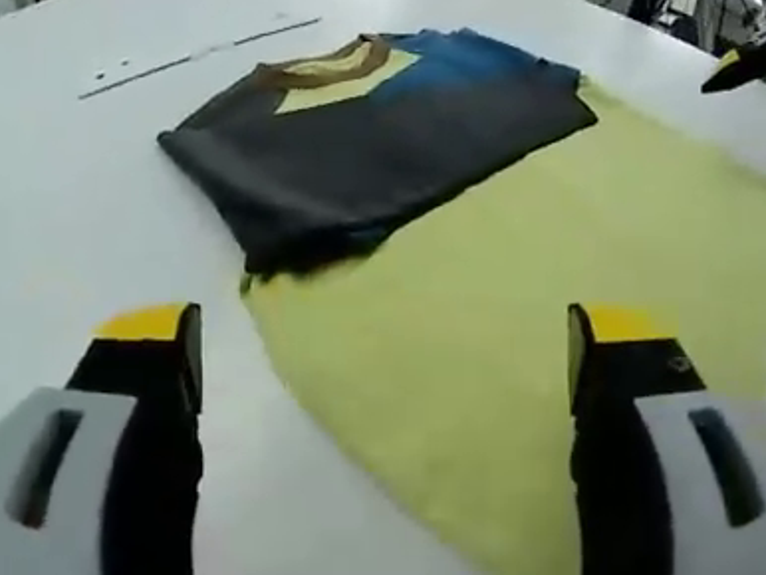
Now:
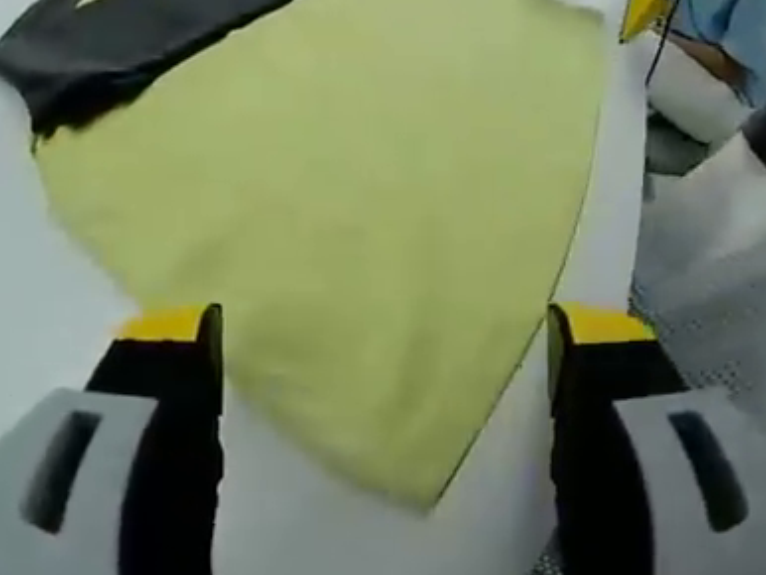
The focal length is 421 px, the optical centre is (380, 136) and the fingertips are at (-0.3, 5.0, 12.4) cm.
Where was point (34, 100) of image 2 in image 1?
[248, 232]
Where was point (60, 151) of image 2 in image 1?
[281, 301]
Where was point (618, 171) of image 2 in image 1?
out of view
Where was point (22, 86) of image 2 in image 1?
[221, 201]
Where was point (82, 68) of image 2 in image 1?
[303, 206]
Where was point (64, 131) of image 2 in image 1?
[286, 279]
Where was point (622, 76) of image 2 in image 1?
out of view
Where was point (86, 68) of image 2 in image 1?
[309, 208]
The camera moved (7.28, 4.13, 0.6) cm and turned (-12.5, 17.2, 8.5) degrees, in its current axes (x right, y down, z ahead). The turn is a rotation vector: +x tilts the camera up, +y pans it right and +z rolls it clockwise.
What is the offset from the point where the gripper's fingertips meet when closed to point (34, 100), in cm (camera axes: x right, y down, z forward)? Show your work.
Match in image 1: (248, 232)
Lens distortion: too large to triangulate
Depth: about 18.3 cm
Right of the camera: about -20.2 cm
Down from the camera: about -2.1 cm
Offset = (right, down, depth) - fingertips = (-20.2, -2.1, 18.3) - (-0.3, 5.0, 12.4) = (-19.9, -7.1, 5.9) cm
Is that point where the fingertips would close? no
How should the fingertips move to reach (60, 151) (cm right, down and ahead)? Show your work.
Match in image 1: (281, 301)
Lens distortion: too large to triangulate
Depth: about 17.2 cm
Right of the camera: about -16.6 cm
Down from the camera: about 0.8 cm
Offset = (right, down, depth) - fingertips = (-16.6, 0.8, 17.2) - (-0.3, 5.0, 12.4) = (-16.3, -4.2, 4.8) cm
Is that point where the fingertips would close? no
